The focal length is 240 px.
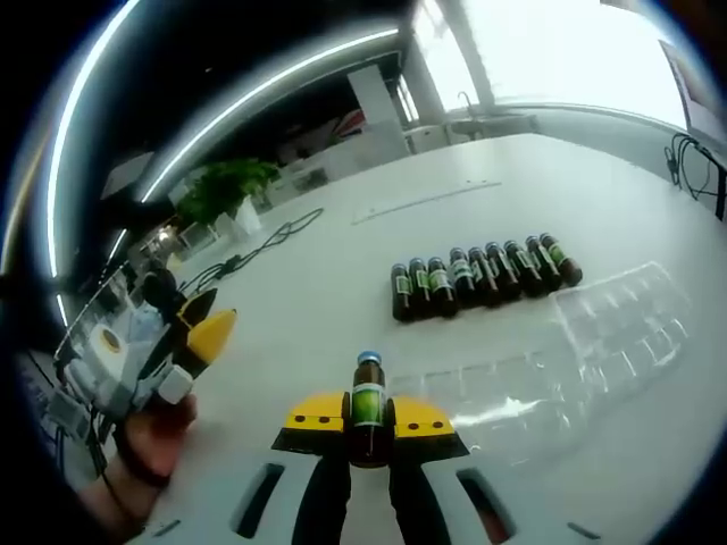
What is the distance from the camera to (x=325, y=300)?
0.274 meters

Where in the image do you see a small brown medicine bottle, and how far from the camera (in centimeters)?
(367,397), 10.6 centimeters

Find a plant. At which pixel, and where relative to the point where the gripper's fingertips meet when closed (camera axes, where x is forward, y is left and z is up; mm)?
(227, 193), offset (496, 479, 330)

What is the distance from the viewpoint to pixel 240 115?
3.275 metres

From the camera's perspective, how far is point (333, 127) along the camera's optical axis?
13.858ft

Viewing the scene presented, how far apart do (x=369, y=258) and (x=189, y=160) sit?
5.673 meters

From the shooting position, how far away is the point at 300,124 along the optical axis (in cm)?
410.9

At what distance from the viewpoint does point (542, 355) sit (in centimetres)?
12.5

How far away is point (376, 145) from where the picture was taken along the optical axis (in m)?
1.089

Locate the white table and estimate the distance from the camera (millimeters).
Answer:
[341,295], 271 millimeters

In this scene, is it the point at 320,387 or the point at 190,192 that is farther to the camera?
the point at 190,192

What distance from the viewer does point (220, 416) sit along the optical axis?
0.175 m

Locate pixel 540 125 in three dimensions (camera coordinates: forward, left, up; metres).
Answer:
(1.045, -1.077, 1.009)

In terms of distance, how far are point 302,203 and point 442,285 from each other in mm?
766

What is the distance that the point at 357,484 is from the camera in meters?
0.103

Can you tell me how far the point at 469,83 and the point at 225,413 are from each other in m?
2.916

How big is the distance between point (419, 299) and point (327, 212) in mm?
465

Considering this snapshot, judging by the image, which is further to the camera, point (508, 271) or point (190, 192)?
point (190, 192)

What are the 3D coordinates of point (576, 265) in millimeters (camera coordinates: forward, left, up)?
(150, -170, 13)

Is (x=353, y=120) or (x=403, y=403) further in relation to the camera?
(x=353, y=120)

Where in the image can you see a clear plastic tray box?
(591, 352)
